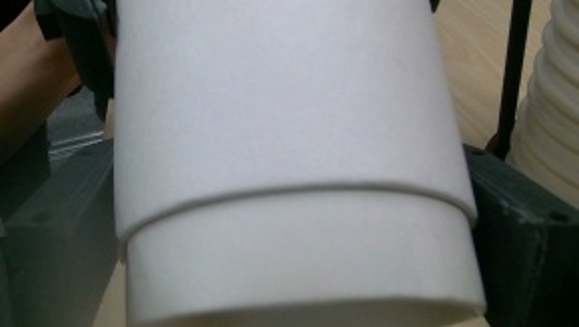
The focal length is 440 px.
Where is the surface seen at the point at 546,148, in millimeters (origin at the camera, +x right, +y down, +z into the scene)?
(98, -6, 178)

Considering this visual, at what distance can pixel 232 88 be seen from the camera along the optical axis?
0.06m

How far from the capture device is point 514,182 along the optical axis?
0.08 meters

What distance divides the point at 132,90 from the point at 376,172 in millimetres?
39

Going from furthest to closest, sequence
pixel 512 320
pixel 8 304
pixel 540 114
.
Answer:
pixel 540 114
pixel 512 320
pixel 8 304

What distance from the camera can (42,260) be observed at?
61 millimetres

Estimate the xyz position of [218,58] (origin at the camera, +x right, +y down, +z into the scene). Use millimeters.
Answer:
(-10, -15, 61)

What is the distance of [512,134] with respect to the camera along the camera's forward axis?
0.21 metres

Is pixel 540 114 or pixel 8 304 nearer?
pixel 8 304

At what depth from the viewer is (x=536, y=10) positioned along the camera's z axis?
0.34 meters

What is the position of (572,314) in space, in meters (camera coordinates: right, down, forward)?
(0.043, 0.023, 0.073)

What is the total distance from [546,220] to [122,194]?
2.53 inches

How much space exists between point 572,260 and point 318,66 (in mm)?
48

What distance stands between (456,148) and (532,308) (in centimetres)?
2.7

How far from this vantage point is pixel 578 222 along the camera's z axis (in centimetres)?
7.0

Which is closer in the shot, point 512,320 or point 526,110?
point 512,320

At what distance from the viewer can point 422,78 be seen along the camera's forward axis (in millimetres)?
68

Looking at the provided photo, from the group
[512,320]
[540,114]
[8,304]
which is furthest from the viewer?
[540,114]

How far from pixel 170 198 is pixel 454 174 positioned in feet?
0.14

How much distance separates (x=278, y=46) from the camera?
0.06 m

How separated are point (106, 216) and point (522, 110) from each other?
0.597 feet

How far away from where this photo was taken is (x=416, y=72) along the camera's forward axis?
0.07 m

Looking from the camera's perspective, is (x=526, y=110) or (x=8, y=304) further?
(x=526, y=110)
